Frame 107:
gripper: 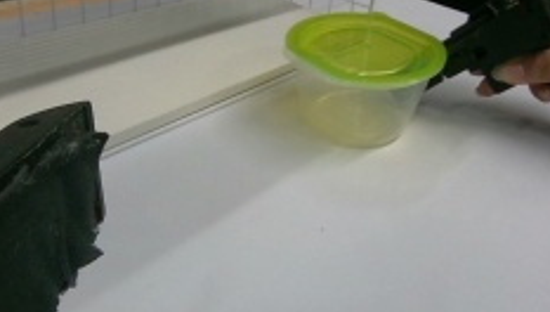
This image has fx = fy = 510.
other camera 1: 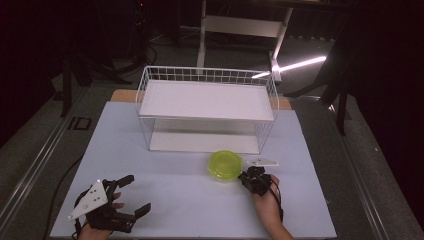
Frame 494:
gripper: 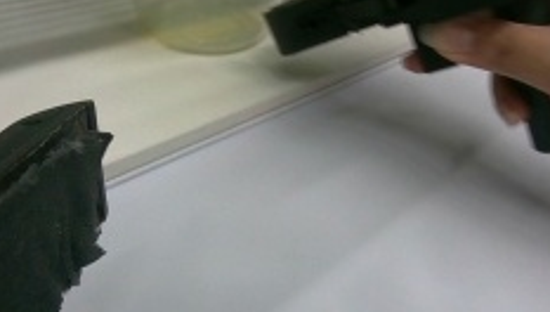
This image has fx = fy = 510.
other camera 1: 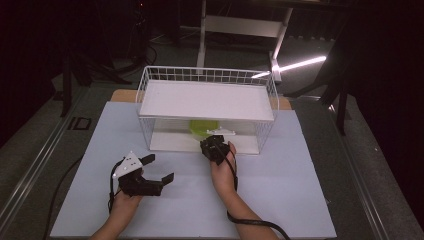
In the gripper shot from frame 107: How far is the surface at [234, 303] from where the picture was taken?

23.6 cm

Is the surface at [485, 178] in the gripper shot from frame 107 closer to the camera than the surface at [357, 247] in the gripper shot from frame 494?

No

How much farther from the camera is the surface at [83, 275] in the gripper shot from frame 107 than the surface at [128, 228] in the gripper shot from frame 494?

3.4 cm

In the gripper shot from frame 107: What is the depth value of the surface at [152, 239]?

26.2 cm

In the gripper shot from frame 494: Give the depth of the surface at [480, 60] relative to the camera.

20.5 cm

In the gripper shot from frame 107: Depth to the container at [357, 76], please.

31.2 cm

